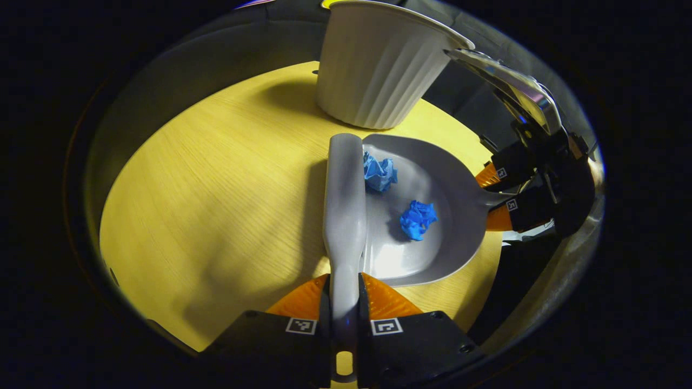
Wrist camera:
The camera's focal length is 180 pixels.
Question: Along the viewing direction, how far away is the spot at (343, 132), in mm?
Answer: 255 millimetres

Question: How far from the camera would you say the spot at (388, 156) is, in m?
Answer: 0.225 metres

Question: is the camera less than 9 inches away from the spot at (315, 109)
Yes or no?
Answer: No

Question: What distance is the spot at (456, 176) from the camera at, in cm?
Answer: 20.3 centimetres

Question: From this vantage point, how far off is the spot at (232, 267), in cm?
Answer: 14.1 centimetres

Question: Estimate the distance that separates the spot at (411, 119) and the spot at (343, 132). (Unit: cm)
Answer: 17.8 centimetres

